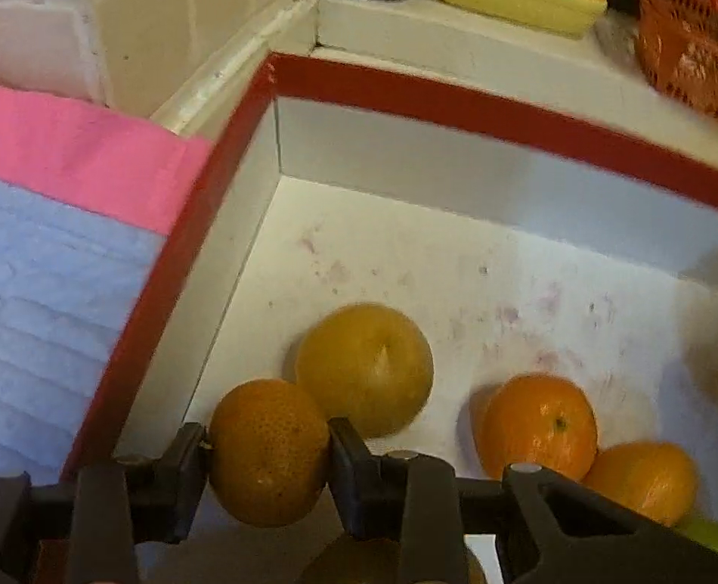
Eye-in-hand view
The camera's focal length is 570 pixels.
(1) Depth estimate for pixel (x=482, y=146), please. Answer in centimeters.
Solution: ~21.4 cm
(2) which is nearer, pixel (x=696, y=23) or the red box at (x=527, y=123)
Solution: the red box at (x=527, y=123)
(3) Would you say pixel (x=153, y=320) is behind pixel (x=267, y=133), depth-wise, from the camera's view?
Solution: no
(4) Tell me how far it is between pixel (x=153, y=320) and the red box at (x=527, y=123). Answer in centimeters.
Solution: ~15.0 cm
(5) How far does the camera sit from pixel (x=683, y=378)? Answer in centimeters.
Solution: ~21.7 cm
